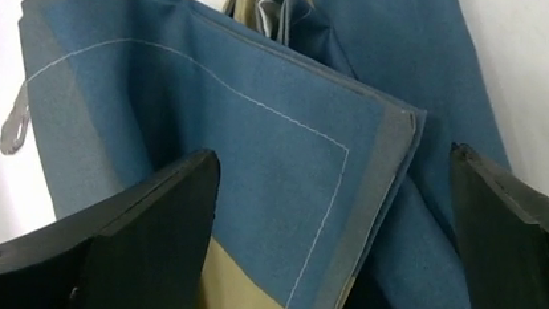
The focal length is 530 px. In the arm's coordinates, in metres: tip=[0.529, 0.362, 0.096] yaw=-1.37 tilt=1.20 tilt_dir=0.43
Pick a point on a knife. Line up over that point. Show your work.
Knife: at (13, 129)
Going straight down, the gripper lands at: (369, 165)
Offset right in the image ≈ -0.312 m
Offset up in the image ≈ 0.053 m
Image right, in the arm's axes = (cos(yaw), sin(yaw)) = (cos(-1.37), sin(-1.37)) = (0.199, -0.980)
Image up, in the arm's axes = (-sin(yaw), cos(yaw)) = (0.980, 0.199)
Move = offset right · image right + offset up · image up = -0.312 · (0.199, -0.980) + 0.053 · (0.980, 0.199) = (-0.010, 0.316) m
Target = tip + move = (0.529, 0.362) + (-0.010, 0.316) = (0.519, 0.678) m
Length of the move = √((-0.010)² + 0.316²) = 0.316 m
Lined up to begin with (within 0.02 m)? 0.316 ≥ 0.02, so no
